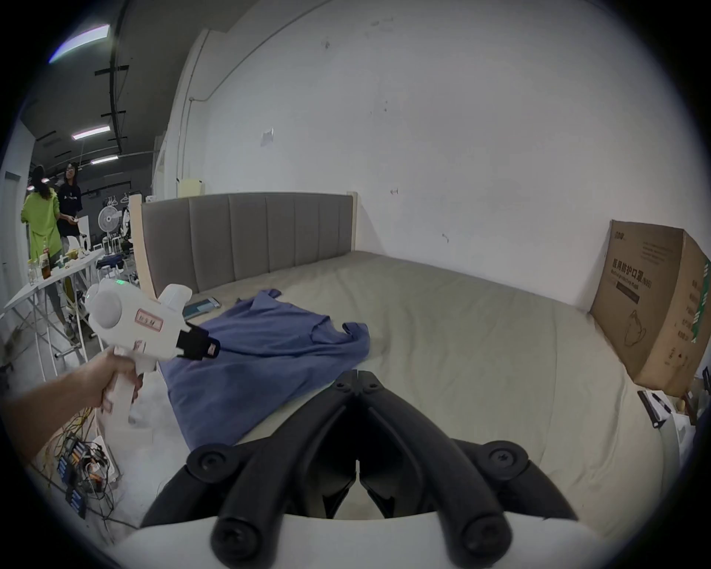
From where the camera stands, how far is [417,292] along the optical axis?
748 millimetres

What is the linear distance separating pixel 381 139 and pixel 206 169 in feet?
11.426

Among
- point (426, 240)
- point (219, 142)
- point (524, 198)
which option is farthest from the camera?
point (219, 142)

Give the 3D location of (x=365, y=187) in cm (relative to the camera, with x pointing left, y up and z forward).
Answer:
(-6.6, 61.8, 124.7)

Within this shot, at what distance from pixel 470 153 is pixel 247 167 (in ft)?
7.299

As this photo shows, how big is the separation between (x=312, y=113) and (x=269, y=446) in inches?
75.26

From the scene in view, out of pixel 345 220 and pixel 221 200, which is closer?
pixel 221 200

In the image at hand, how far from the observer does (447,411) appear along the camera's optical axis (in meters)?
0.283

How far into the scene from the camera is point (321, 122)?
4.186 feet

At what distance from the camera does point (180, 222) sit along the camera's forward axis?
0.518 meters

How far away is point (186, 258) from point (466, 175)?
1284mm

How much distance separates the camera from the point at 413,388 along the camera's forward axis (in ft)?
1.095

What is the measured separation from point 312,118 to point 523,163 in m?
1.501

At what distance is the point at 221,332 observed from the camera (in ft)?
1.408

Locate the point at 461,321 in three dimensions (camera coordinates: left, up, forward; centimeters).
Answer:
(-31.1, -10.7, 55.9)

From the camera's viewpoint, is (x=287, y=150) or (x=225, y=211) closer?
(x=225, y=211)

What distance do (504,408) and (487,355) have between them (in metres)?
0.161

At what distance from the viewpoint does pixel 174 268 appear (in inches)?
21.17

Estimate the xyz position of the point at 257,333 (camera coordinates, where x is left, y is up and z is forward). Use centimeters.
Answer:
(22.9, -11.4, 45.2)

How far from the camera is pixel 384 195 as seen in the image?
1.191 metres

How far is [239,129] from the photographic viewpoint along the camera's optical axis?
1.930 meters

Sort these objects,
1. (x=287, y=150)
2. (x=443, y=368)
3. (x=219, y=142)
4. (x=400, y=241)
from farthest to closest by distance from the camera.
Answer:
(x=219, y=142) > (x=287, y=150) > (x=400, y=241) > (x=443, y=368)
